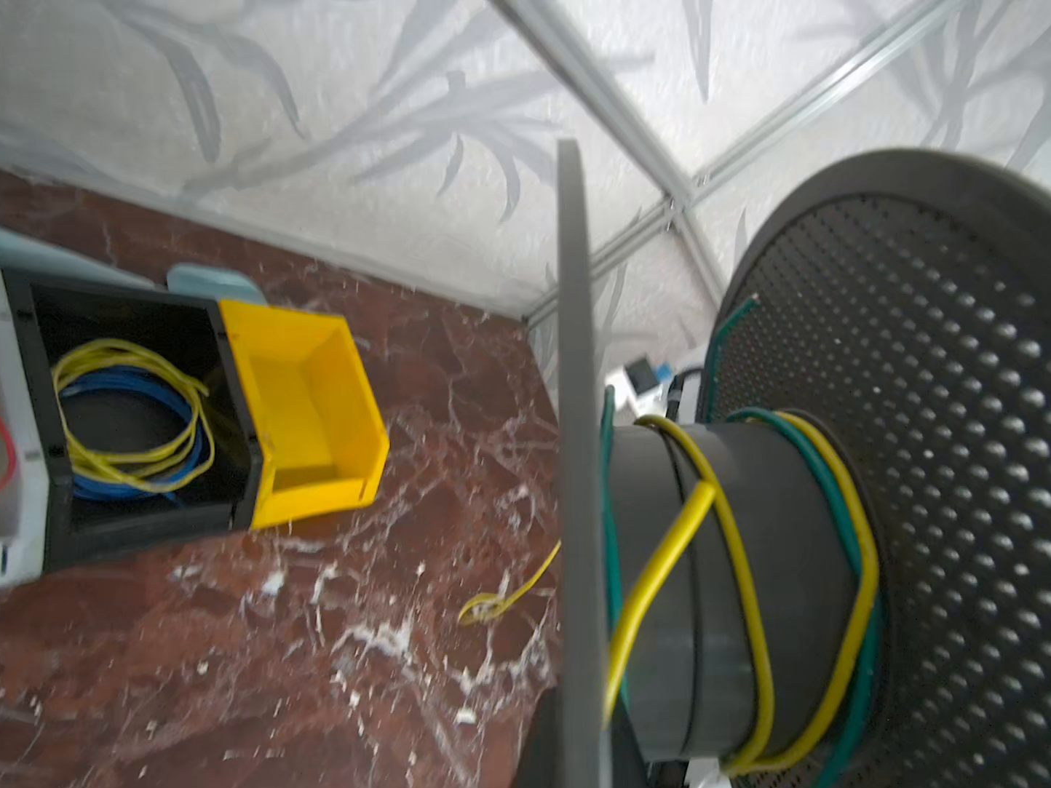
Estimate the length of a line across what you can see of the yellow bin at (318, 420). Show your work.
Actual size ~ 18.6 cm
Opposite edges: (294, 312), (324, 512)
Size in pixels = sqrt((324 - 294)**2 + (512 - 312)**2) = 202 px
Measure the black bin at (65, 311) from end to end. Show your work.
Actual size ~ 18.1 cm
Opposite edges: (121, 288), (157, 542)
Size in pixels = sqrt((157 - 121)**2 + (542 - 288)**2) = 257 px
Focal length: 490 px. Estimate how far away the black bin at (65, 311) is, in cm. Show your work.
Distance from the camera = focal length * actual size / size in pixels = 490 * 18.1 / 257 = 34.5 cm
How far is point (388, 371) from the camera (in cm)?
65.1
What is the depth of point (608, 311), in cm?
98.2
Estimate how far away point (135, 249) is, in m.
0.457
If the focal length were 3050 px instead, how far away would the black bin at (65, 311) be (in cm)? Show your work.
Distance from the camera = focal length * actual size / size in pixels = 3050 * 18.1 / 257 = 214.8 cm
